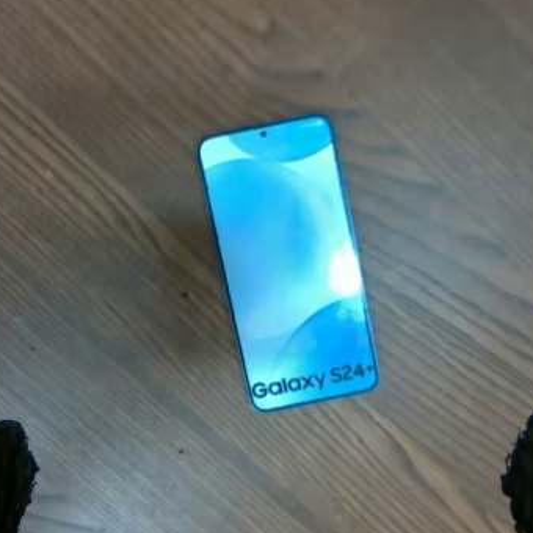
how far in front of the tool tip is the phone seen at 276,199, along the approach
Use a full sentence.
The along-axis distance from the fingertips to the phone seen at 276,199 works out to 19 cm.
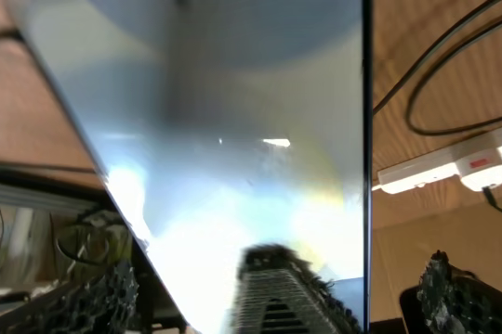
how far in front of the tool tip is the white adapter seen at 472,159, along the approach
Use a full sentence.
The along-axis distance from the fingertips to the white adapter seen at 472,159 works out to 26 cm.
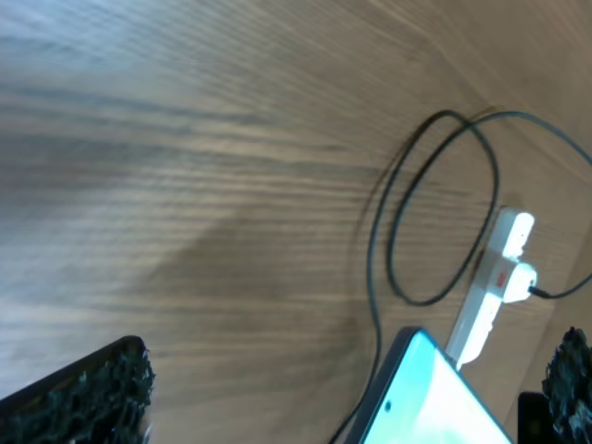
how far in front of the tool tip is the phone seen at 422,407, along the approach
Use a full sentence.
The along-axis distance from the fingertips to the phone seen at 422,407 works out to 5 cm.
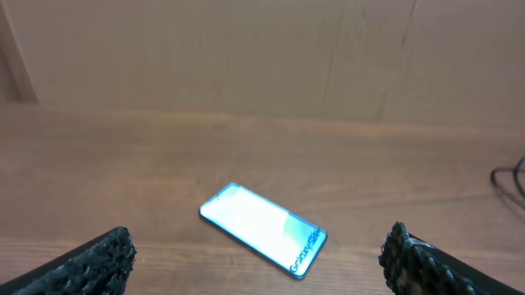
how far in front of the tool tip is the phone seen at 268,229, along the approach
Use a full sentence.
The along-axis distance from the fingertips to the phone seen at 268,229 works out to 18 cm.
